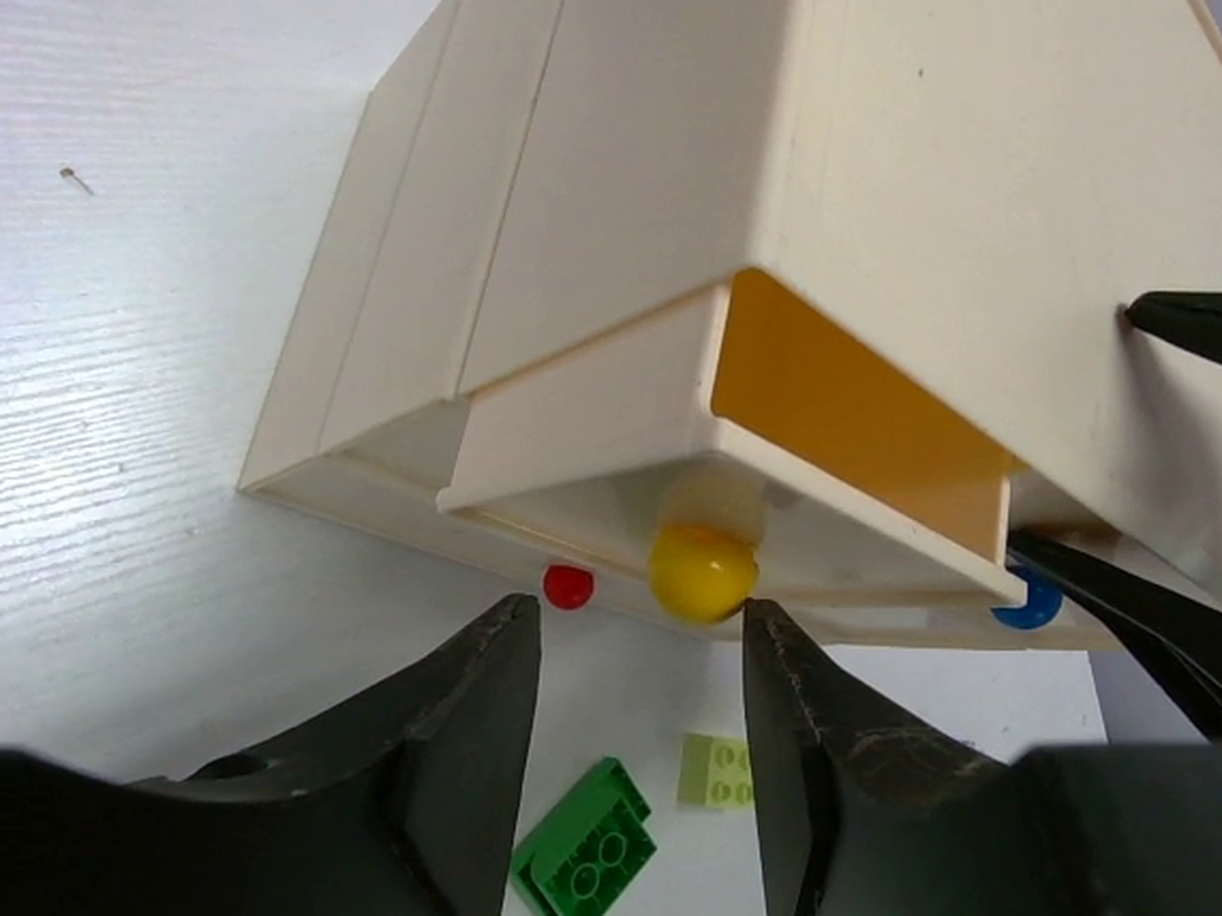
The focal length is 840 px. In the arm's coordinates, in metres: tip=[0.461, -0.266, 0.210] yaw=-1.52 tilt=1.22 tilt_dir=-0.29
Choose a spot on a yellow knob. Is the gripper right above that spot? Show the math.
Yellow knob: pixel (707, 572)
Going straight down, the gripper lands at: (638, 616)
Gap right in the image ≈ 0.003 m
Gap up in the image ≈ 0.007 m
Image right, in the arm's axes = (cos(yaw), sin(yaw)) = (cos(-1.52), sin(-1.52)) = (0.051, -0.999)
Image up, in the arm's axes = (-sin(yaw), cos(yaw)) = (0.999, 0.051)
Move = gap right × image right + gap up × image up = 0.003 × (0.051, -0.999) + 0.007 × (0.999, 0.051) = (0.007, -0.003) m
Target = tip + move = (0.461, -0.266) + (0.007, -0.003) = (0.468, -0.269) m
Distance to move = √(0.007² + (-0.003)²) = 0.008 m
Lined up (within 0.02 m)? 0.008 < 0.02, so yes
